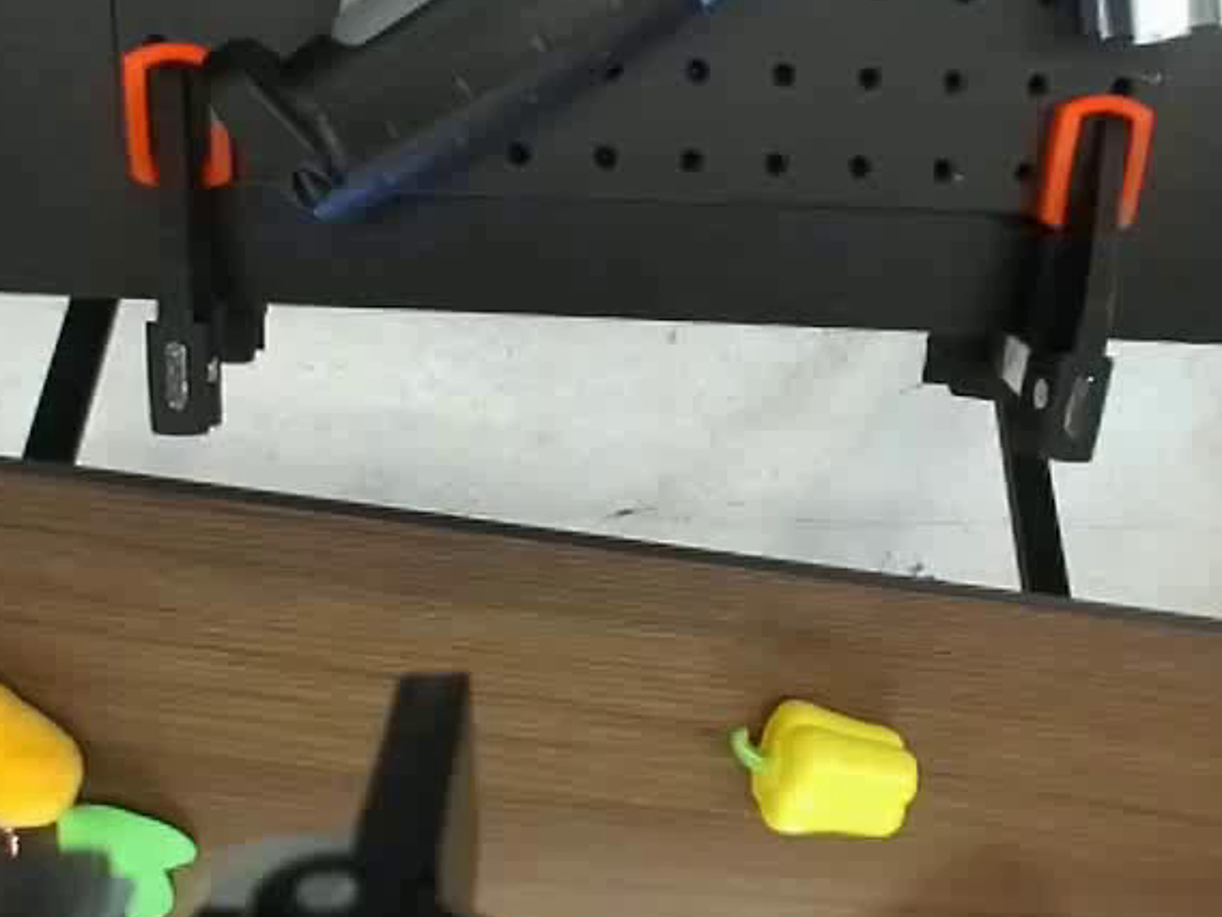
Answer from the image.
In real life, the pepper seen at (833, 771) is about 6.8 centimeters long.
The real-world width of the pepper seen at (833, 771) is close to 4.9 centimeters.
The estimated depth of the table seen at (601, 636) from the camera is 61.2 centimeters.
